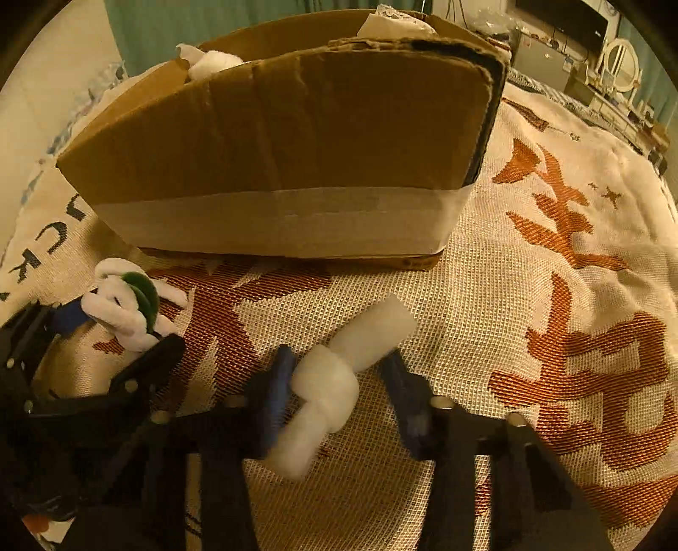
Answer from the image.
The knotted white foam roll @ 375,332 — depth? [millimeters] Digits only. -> 107
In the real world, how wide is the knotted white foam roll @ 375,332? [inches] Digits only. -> 0.8
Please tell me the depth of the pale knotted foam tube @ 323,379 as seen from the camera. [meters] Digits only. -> 0.096
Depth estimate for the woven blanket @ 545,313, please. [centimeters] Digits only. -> 11.5
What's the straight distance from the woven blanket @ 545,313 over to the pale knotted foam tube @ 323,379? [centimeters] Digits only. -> 12.8
